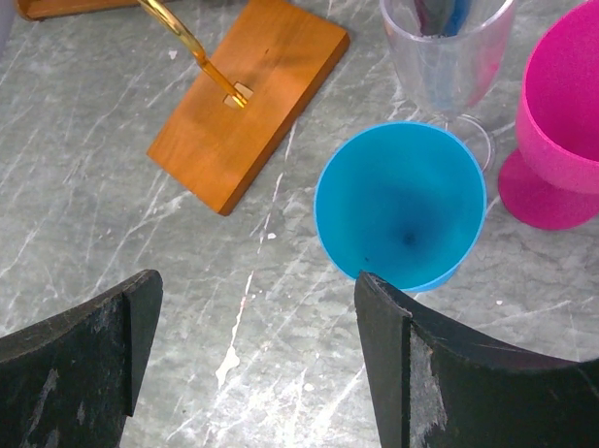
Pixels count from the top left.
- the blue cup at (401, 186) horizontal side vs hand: right
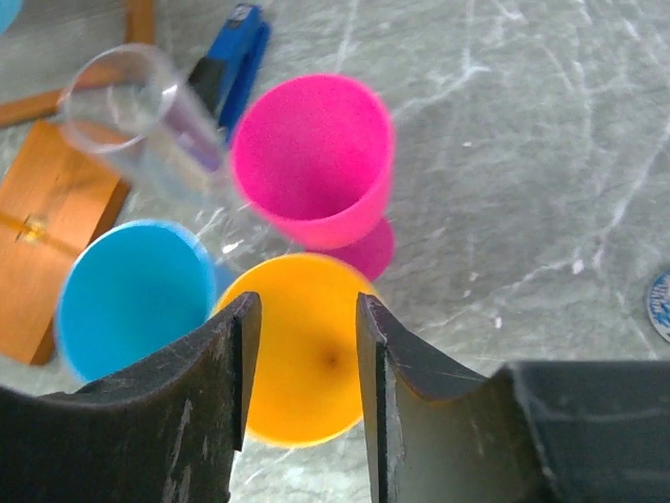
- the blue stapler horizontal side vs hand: left
